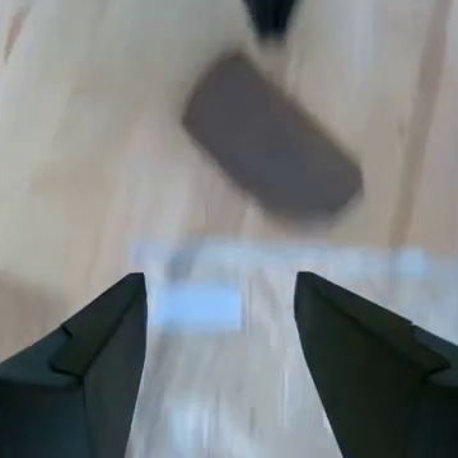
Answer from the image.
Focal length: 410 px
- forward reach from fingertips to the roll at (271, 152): 17cm
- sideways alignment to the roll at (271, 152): 5cm right
